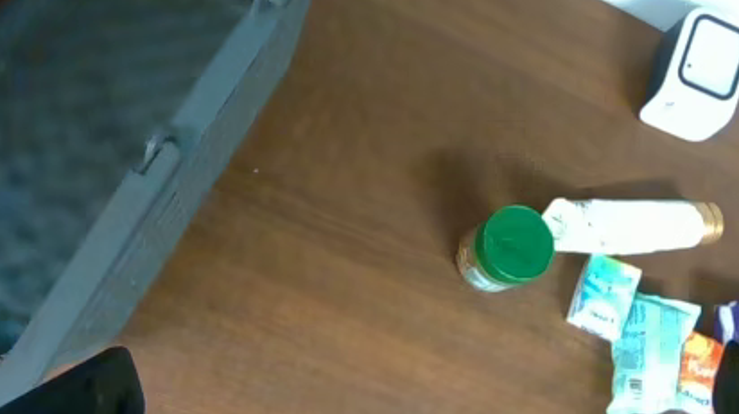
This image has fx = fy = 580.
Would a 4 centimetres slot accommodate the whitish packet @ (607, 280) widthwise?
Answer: no
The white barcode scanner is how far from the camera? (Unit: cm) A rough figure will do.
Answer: 64
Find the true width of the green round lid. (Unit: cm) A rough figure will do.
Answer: 7
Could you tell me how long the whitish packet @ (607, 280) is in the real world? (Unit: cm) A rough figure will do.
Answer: 8
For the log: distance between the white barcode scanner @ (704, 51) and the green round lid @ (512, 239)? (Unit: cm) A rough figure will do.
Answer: 33
